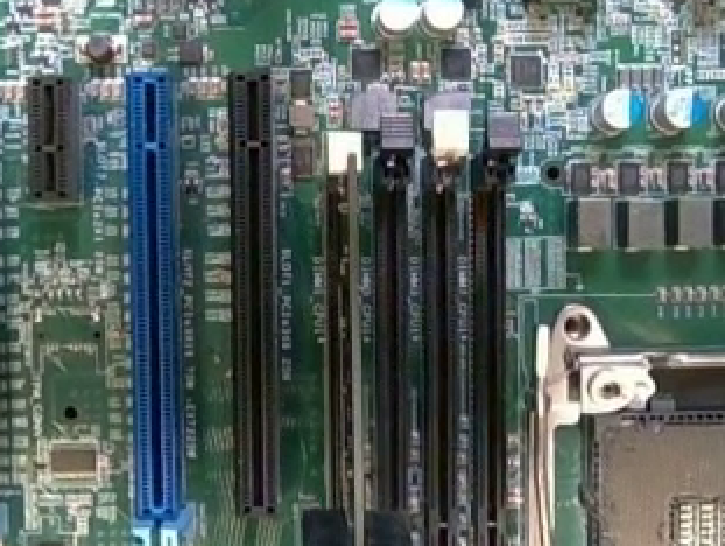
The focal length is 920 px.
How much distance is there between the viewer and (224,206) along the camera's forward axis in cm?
19.0

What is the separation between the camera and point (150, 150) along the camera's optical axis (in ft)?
0.59

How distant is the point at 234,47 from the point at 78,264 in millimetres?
56

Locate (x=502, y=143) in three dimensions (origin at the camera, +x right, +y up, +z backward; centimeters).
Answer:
(2.6, 2.4, -17.5)

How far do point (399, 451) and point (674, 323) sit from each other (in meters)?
0.06

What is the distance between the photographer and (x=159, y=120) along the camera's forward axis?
0.588ft

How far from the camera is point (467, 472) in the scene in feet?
0.64

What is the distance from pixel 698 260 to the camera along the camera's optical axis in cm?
19.8

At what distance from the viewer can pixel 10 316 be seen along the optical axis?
187 mm

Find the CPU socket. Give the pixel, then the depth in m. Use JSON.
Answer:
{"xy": [714, 528], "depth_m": 0.200}

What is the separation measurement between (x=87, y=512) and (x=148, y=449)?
0.02m

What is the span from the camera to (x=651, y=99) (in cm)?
19.6

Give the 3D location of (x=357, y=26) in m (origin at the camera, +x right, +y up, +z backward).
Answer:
(-0.001, 0.051, -0.190)

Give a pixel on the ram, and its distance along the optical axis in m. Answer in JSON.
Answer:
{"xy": [341, 341], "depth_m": 0.191}

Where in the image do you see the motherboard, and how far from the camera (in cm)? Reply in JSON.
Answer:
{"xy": [96, 12], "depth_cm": 18.6}

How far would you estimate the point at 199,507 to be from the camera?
191mm

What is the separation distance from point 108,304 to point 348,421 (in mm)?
56
